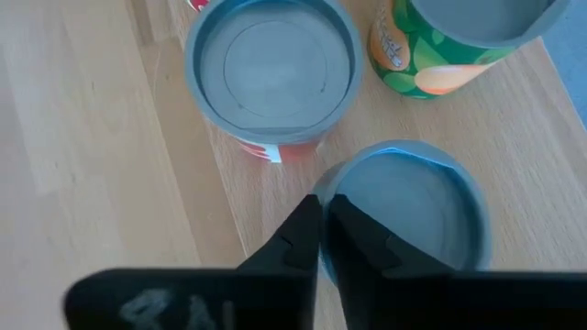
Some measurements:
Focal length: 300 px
1. how far forward along the gripper's pointing direction is the green can @ (438, 40) relative to the finger tips
(in cm) Digits only.
3.1
2. Does aligning the hand with the green can @ (438, 40) involve moving right? (yes/no)
Yes
3. Tell me whether the green can @ (438, 40) is above or below the gripper axis in the wrist view, and how far. (in cm)
up by 6.0
